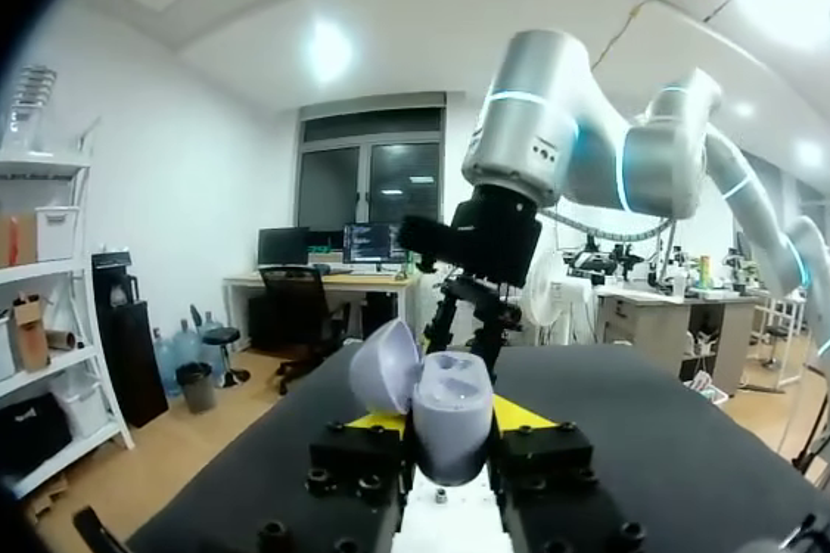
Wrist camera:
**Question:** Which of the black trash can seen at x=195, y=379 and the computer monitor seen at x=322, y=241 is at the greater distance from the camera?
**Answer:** the computer monitor

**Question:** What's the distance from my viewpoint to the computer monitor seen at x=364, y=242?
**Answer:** 241.2 cm

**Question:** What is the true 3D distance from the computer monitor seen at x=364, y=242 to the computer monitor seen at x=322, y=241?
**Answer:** 93.1 cm

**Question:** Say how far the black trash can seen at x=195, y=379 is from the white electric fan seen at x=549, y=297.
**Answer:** 199.5 cm

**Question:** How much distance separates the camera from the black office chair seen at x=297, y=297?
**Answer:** 174.4 cm

